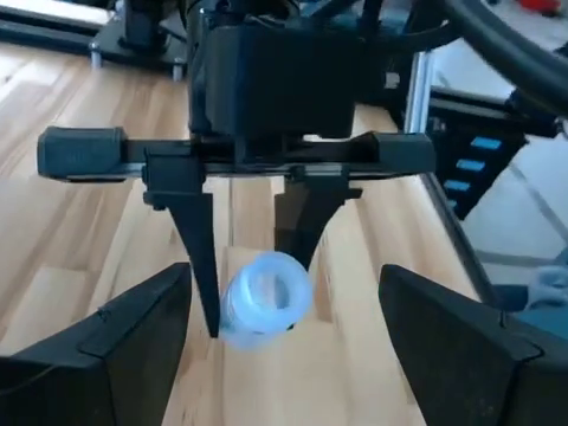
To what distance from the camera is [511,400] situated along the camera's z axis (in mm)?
64

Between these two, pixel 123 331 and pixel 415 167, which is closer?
pixel 123 331

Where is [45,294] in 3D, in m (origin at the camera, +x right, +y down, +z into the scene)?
(-0.167, 0.057, 0.255)

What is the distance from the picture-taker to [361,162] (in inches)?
6.85

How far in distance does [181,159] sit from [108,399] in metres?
0.109

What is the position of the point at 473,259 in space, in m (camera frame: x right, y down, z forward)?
(0.185, 0.046, 0.386)

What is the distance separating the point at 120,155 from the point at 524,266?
1.515m

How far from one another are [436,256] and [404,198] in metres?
0.083

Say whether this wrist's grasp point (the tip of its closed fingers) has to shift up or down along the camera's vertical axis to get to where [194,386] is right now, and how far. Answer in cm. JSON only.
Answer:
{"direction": "down", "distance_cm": 8.9}

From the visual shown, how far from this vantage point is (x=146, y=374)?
0.228ft

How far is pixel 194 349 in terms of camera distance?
0.832ft

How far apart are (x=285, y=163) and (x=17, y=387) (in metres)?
0.141

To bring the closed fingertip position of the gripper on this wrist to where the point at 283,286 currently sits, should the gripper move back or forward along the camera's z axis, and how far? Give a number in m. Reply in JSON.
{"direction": "forward", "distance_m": 0.039}

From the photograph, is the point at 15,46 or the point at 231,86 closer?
the point at 231,86

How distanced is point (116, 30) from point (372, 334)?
52.0cm

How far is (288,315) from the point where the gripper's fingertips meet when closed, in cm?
4.3

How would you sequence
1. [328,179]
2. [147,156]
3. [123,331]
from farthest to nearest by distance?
[328,179], [147,156], [123,331]

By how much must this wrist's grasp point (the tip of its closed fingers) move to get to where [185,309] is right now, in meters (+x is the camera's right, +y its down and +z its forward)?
(-0.028, 0.004, -0.015)

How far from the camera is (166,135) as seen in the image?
1.387 feet

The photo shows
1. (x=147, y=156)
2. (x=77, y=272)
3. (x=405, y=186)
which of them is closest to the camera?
(x=147, y=156)

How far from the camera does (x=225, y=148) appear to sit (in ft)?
0.518

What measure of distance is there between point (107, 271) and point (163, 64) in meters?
0.338

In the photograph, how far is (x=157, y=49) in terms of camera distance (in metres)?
0.518

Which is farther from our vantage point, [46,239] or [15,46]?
[15,46]

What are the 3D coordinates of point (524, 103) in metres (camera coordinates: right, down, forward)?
(0.389, -0.177, 0.644)

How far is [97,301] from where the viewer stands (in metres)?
0.261

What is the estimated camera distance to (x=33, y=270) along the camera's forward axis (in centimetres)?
26.5
